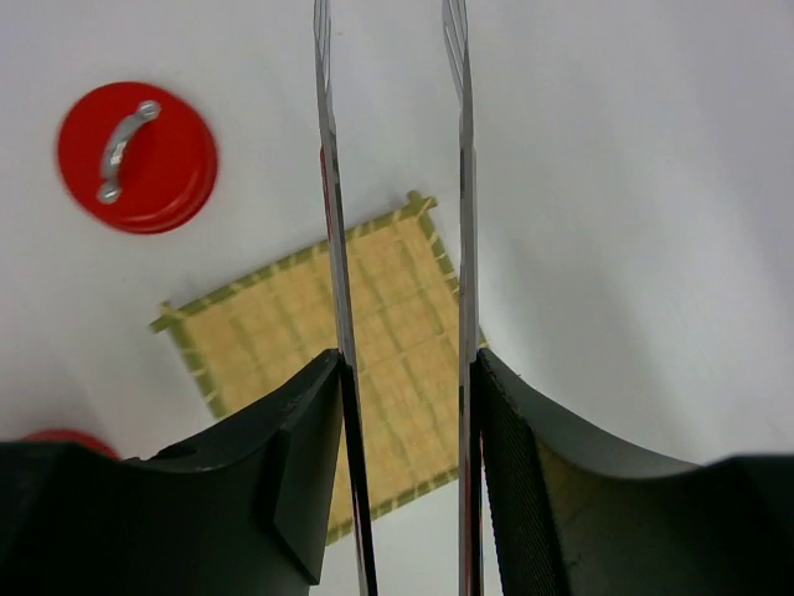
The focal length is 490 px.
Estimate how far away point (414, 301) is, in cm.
37.8
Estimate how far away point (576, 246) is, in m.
0.400
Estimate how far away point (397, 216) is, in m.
0.364
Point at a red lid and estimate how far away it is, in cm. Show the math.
Position in the image: (153, 142)
Edge pixels: (97, 216), (177, 97)
Size in pixels = sqrt((177 - 97)^2 + (216 - 97)^2) = 143 px
Real size: about 10.2 cm
Depth = focal length * real size / size in pixels = 490 * 10.2 / 143 = 35.0 cm
